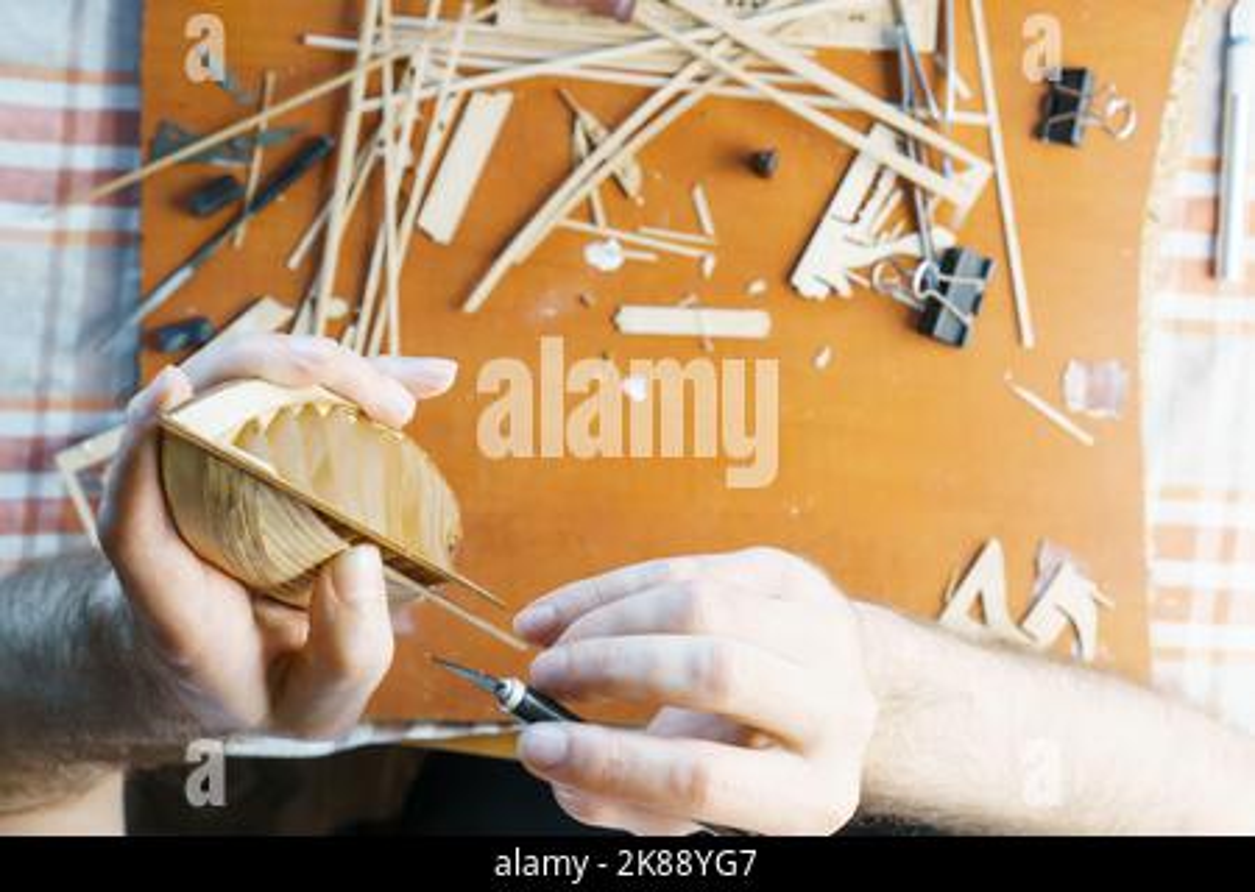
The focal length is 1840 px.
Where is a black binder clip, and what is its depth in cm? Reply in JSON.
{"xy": [1083, 110], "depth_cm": 94.6}
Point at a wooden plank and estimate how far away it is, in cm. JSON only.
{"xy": [464, 165], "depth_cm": 92.0}
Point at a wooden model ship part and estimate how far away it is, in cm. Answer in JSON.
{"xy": [308, 494], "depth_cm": 67.8}
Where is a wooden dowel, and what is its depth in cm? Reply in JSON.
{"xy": [227, 132], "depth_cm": 90.8}
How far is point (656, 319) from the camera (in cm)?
91.9
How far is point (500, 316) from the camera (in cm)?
91.5
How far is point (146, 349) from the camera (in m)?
0.907
